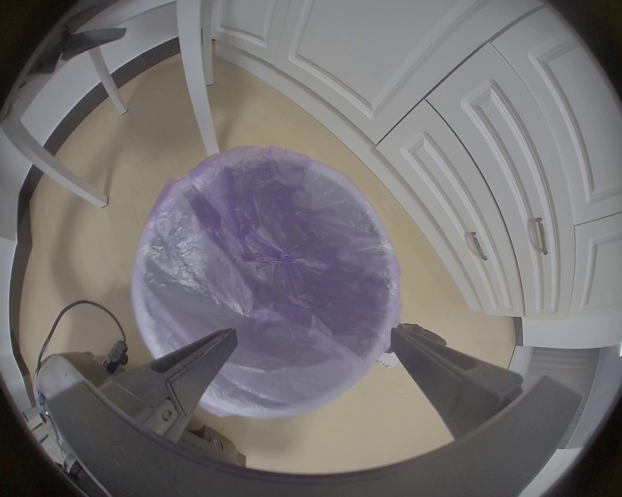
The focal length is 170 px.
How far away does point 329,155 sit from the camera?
44.7 cm

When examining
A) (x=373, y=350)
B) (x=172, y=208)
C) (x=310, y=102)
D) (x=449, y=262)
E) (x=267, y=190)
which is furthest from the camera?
(x=449, y=262)

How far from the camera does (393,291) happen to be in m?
0.151

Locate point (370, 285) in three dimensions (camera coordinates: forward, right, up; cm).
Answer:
(16.7, 6.3, -3.8)

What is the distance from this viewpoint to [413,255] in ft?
1.582

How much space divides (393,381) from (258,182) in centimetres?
61.2

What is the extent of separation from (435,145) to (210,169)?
42.6cm

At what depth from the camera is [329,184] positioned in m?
0.153

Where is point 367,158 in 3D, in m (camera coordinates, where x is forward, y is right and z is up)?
(0.453, 0.170, 0.272)

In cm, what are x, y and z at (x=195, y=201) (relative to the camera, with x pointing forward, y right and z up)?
(12.1, -9.7, 3.9)

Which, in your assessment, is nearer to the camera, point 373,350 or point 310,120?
point 373,350

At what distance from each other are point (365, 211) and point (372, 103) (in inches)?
13.82

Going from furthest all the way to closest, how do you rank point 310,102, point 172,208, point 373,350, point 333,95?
point 310,102 > point 333,95 > point 373,350 > point 172,208

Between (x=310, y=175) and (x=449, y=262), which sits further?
(x=449, y=262)

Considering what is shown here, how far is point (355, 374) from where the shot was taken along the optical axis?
124mm

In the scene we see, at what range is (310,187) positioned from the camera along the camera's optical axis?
0.518 ft

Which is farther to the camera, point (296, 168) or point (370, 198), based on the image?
point (370, 198)

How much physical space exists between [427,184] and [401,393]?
25.39 inches

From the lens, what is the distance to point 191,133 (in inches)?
13.39

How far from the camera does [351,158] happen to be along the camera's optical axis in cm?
46.8

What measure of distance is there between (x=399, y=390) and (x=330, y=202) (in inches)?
24.35

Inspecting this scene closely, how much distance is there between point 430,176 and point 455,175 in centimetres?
6.4

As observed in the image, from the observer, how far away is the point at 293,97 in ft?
1.406
